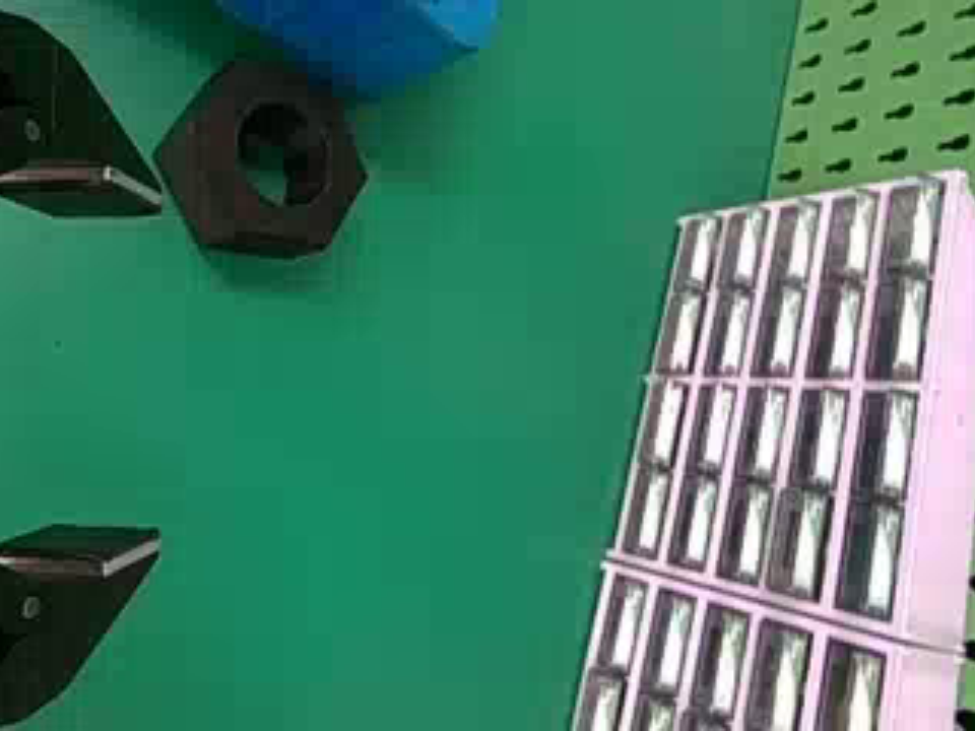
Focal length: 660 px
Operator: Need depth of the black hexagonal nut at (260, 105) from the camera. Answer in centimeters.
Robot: 31.2 centimeters.
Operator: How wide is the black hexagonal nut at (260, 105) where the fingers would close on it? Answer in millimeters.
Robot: About 86 millimeters.
